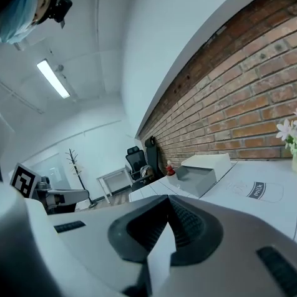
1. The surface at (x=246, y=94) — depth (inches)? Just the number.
9.8
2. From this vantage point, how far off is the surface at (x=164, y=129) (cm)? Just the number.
115.8
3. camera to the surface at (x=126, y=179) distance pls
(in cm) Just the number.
306.5
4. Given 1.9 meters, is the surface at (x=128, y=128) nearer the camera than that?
No
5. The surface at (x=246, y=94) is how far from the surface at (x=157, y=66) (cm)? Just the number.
64.0
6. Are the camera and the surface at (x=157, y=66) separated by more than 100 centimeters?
No
